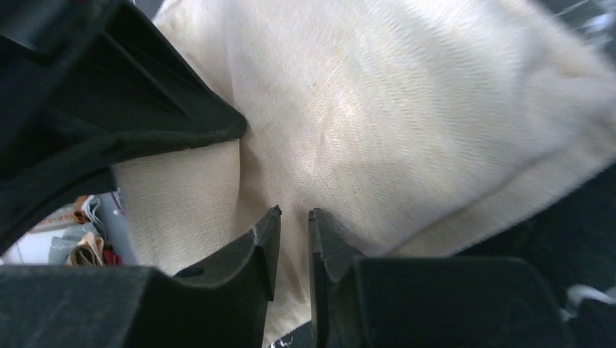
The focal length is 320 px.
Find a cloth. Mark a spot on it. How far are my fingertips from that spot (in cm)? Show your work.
Where the fingertips would meet: at (291, 214), depth ≈ 14.9 cm
Cloth: at (426, 106), depth ≈ 10.9 cm
Ahead = object depth - fingertip depth = 10.9 - 14.9 = -4.0 cm
Right of the fingertips ≈ 4.9 cm
Down from the fingertips ≈ -4.2 cm
Total distance = √(ahead² + right² + down²) = √((-4.0)² + 4.9² + (-4.2)²) = 7.6 cm
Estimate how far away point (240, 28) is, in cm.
17.4
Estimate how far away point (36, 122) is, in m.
0.09
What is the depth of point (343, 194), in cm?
13.9
